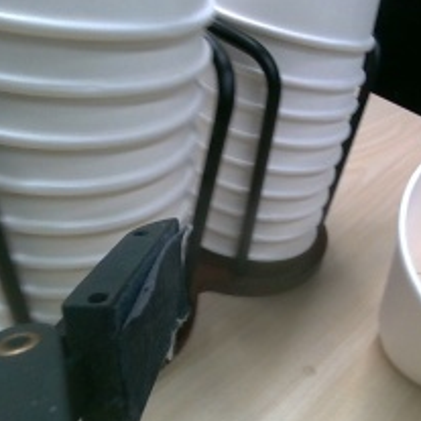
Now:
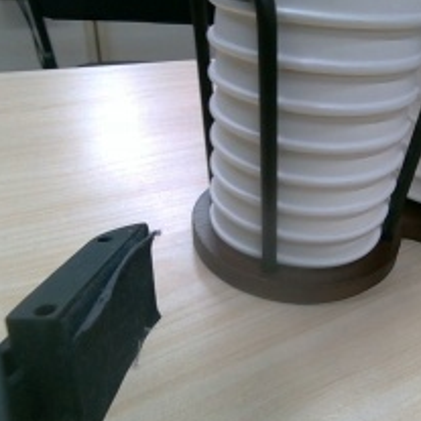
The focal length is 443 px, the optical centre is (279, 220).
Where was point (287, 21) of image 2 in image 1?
out of view
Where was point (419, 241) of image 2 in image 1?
[221, 292]
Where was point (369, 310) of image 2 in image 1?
[161, 395]
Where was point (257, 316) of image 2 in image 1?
out of view
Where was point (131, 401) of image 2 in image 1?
out of view
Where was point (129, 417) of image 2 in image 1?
out of view
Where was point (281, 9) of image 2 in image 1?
out of view
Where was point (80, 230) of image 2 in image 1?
out of view
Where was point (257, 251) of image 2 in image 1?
hidden
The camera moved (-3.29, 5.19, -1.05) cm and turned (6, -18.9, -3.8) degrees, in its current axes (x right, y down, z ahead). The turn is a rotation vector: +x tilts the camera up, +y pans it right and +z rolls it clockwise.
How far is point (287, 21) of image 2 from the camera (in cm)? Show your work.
Same point in image 1: out of view, so can't triangulate
Depth ≈ 13.9 cm
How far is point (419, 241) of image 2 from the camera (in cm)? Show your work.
Same point in image 1: (221, 292)
Lens distortion: small
Without the rotation = (221, 292) rotated by (-6, 18.9, 3.8) degrees = (363, 343)
Shift in y = 343 - 241 = 102 px
Pixels from centre = 343 - 220 = 123 px
Depth = (focal length × move down - pixels from centre × move ahead) / shift = (443 × 5.19 - 123 × (-1.05)) / 102 = (2299.17 - (-129.15)) / 102 = 2428.32 / 102 = 23.8 cm
